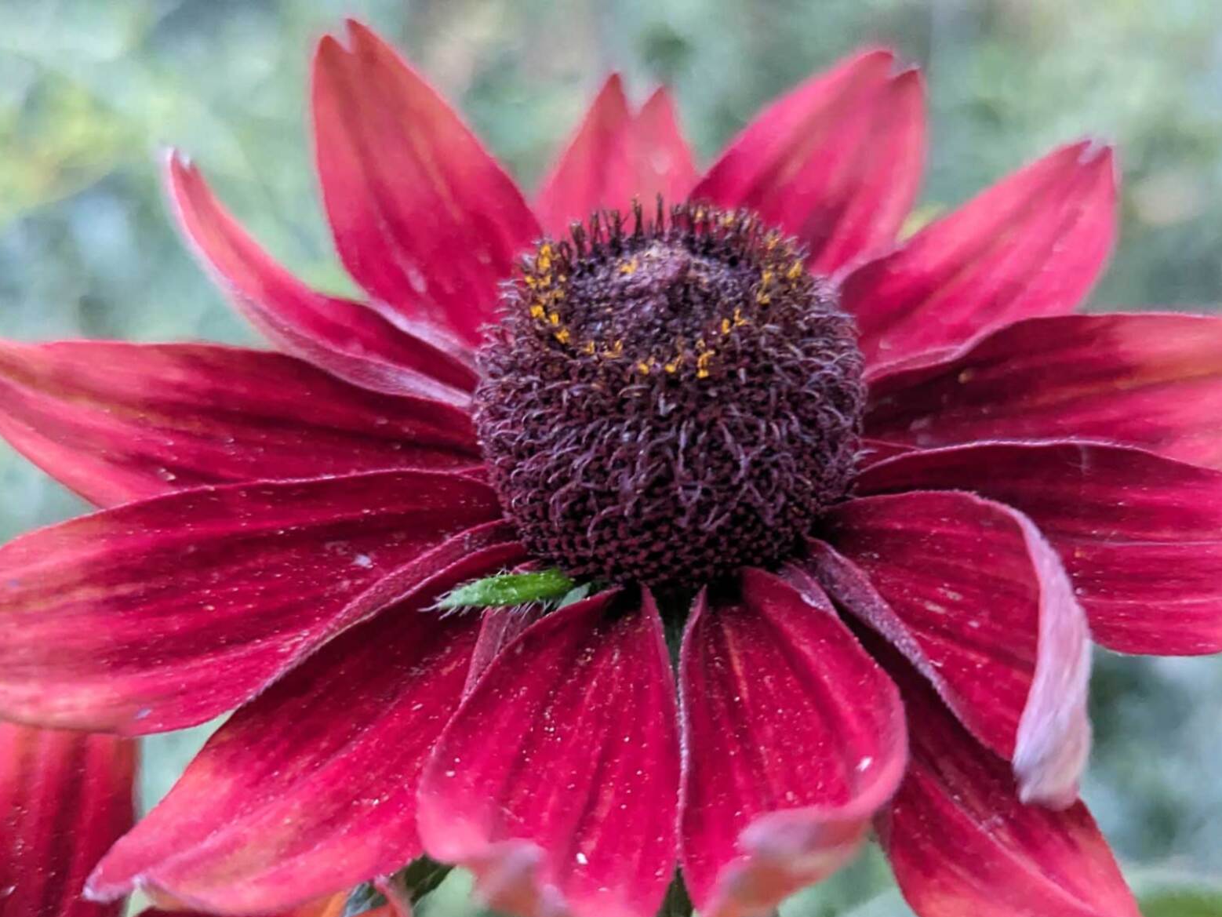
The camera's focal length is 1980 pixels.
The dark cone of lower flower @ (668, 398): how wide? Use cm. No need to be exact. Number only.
2
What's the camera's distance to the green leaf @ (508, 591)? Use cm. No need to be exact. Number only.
10
